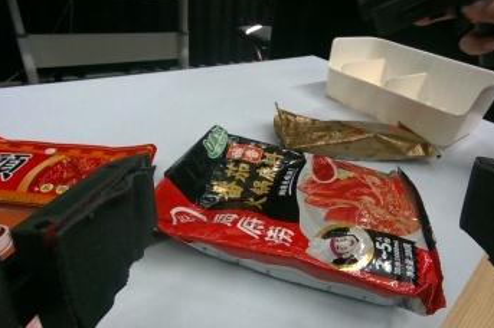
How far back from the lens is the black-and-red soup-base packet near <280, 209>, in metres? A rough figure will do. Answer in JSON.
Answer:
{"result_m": 0.24}
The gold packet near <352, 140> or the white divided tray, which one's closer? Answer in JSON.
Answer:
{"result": "gold packet"}
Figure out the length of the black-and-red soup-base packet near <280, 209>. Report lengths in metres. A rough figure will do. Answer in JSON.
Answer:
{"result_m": 0.19}
